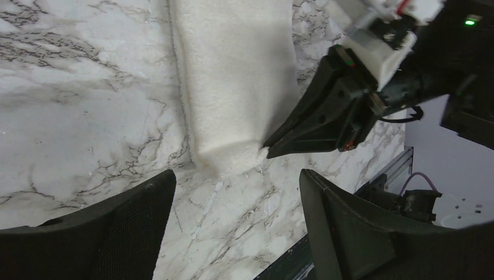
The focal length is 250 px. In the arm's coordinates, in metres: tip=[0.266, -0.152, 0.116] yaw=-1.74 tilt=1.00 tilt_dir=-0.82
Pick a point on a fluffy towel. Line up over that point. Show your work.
Fluffy towel: pixel (232, 33)
Where the gripper would land: (158, 151)
Offset right in the image ≈ 0.078 m
Offset up in the image ≈ 0.113 m
Image right, in the arm's axes = (cos(yaw), sin(yaw)) = (cos(-1.74), sin(-1.74)) = (-0.168, -0.986)
Image up, in the arm's axes = (-sin(yaw), cos(yaw)) = (0.986, -0.168)
Move = offset right × image right + offset up × image up = 0.078 × (-0.168, -0.986) + 0.113 × (0.986, -0.168) = (0.098, -0.096) m
New position = tip + move = (0.266, -0.152) + (0.098, -0.096) = (0.364, -0.248) m
Distance to move = √(0.098² + (-0.096)²) = 0.137 m
Lined up to begin with (within 0.02 m)? 0.137 ≥ 0.02, so no
